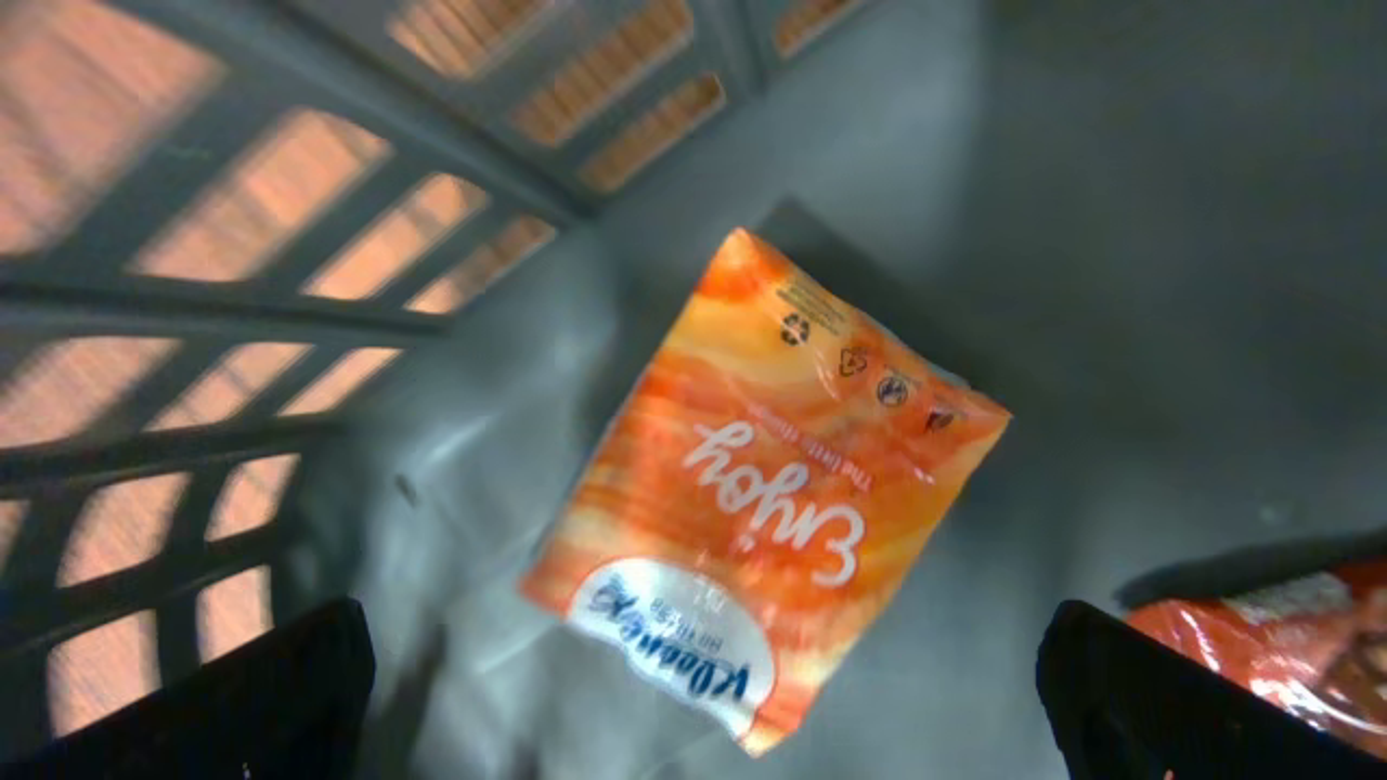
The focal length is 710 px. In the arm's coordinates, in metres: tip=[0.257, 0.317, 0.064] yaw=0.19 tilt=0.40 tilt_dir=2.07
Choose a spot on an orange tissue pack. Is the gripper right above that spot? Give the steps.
Orange tissue pack: at (796, 443)
Going straight down, the gripper lands at: (705, 596)
Error right in the picture: about 0.013 m
Error up in the picture: about 0.025 m
Picture right, in the arm's axes = (cos(yaw), sin(yaw)) = (cos(0.19), sin(0.19)) = (0.982, 0.189)
Picture up, in the arm's axes = (-sin(yaw), cos(yaw)) = (-0.189, 0.982)
Move = error right * picture right + error up * picture up = 0.013 * (0.982, 0.189) + 0.025 * (-0.189, 0.982) = (0.008, 0.027) m
Goal = tip + move = (0.257, 0.317) + (0.008, 0.027) = (0.265, 0.344) m
Distance to move = sqrt(0.008^2 + 0.027^2) = 0.028 m
Lined up (within 0.02 m)? 0.028 >= 0.02, so no
